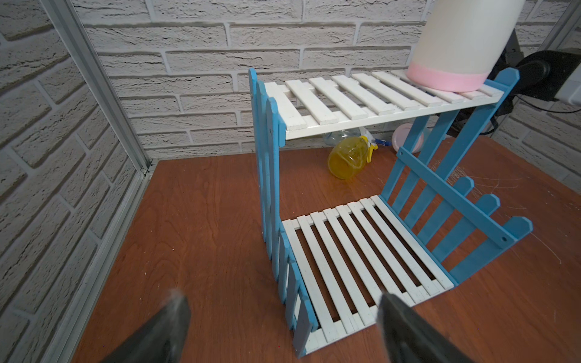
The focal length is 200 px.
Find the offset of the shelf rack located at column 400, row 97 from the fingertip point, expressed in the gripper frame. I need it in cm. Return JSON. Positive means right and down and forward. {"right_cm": 12.3, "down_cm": -7.0, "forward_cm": 17.3}
